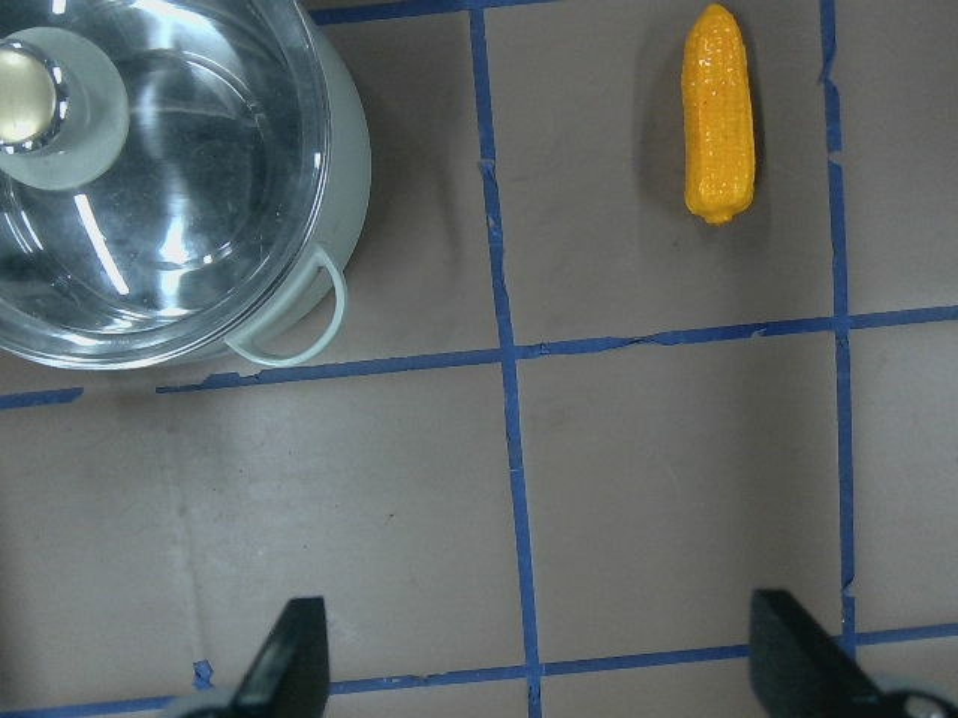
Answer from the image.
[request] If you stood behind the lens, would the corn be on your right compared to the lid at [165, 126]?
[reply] Yes
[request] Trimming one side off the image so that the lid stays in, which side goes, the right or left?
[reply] Right
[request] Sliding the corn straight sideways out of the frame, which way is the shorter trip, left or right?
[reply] Right
